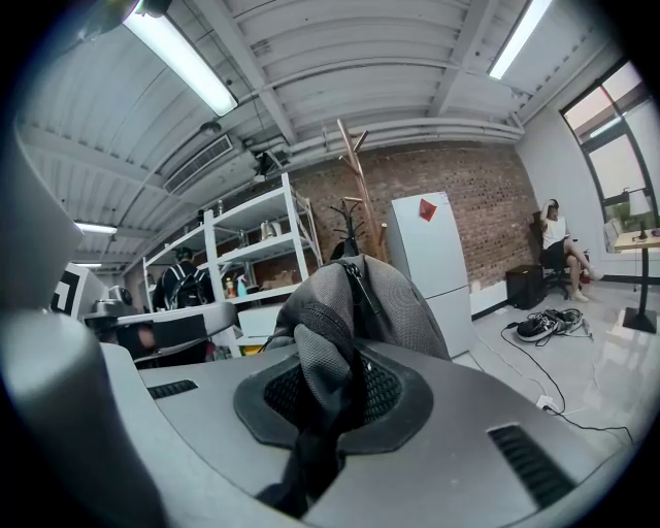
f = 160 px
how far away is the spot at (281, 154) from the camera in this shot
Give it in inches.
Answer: The camera is 67.6 inches from the spot at (281, 154).
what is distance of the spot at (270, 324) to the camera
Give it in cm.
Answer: 125.9 centimeters or so.
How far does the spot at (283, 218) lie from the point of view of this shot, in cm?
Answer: 181.2 centimeters, roughly.
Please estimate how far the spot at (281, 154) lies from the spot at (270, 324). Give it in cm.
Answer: I get 201.1 centimeters.
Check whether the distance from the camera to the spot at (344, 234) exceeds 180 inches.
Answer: No
